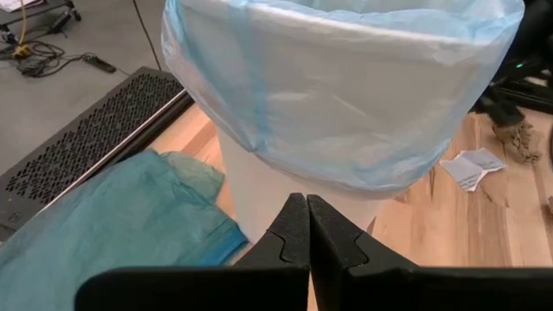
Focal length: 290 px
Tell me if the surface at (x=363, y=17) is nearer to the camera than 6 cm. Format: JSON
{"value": false}

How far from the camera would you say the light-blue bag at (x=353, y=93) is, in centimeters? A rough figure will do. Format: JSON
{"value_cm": 15}

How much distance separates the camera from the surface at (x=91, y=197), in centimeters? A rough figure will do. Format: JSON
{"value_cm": 35}

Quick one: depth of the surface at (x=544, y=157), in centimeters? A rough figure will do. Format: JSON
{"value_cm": 49}

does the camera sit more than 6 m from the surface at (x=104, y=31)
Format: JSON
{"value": false}

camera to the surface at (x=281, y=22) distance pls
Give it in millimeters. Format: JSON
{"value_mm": 134}

